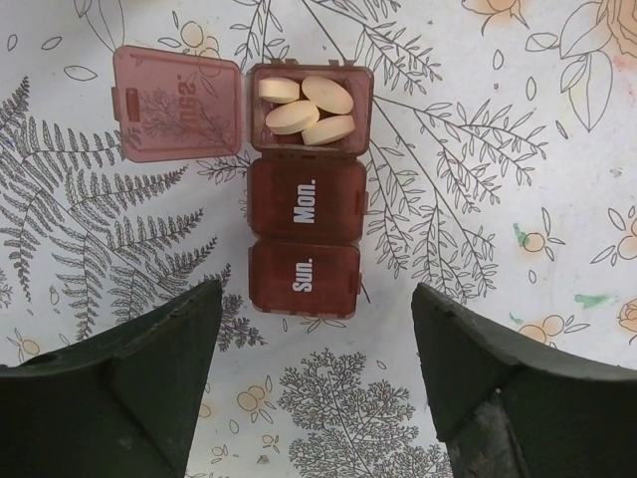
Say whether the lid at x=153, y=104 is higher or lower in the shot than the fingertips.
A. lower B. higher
B
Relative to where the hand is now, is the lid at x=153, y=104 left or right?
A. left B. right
A
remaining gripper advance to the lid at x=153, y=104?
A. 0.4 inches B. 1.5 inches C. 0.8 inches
A
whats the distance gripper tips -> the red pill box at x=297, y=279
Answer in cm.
1.4 centimeters
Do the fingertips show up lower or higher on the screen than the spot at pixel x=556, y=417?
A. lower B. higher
B
